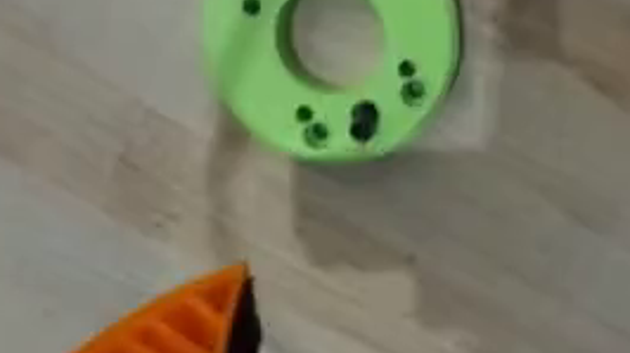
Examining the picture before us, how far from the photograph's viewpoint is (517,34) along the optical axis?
31.8cm

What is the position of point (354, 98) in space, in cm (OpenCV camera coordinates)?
(1.4, -2.7, 31.2)

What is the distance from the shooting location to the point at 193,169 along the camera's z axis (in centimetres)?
34.7

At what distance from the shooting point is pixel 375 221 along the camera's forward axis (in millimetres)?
342

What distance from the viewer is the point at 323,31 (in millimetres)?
325

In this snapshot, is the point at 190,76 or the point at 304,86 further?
the point at 190,76

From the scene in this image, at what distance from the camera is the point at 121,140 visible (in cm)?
34.8

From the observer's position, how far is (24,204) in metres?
0.359

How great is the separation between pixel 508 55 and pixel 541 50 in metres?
0.012

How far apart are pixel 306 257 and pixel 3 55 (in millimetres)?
131

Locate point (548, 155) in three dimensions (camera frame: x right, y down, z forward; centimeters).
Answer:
(8.9, -0.9, 32.6)

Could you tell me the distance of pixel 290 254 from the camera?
350mm

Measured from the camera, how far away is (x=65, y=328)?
0.371 meters

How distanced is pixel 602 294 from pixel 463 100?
0.098 meters

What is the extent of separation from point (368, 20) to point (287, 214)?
0.081m

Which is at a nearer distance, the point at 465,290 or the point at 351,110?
the point at 351,110

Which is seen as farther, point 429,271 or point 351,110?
point 429,271

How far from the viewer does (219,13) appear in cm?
31.2

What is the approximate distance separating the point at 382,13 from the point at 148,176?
4.44 inches

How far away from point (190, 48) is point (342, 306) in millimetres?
114

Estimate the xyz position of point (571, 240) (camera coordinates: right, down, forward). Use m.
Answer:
(0.102, 0.025, 0.333)
